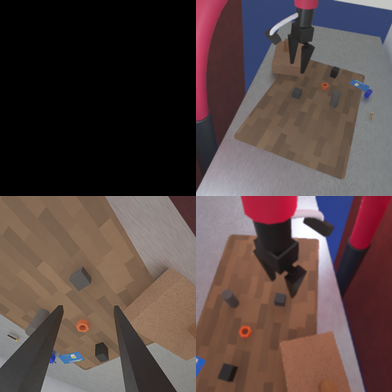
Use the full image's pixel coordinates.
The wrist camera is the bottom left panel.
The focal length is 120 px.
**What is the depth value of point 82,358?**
About 0.44 m.

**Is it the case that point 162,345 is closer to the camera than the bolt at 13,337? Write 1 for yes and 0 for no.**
1

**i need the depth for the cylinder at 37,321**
About 0.28 m.

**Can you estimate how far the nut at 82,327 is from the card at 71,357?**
About 0.17 m.

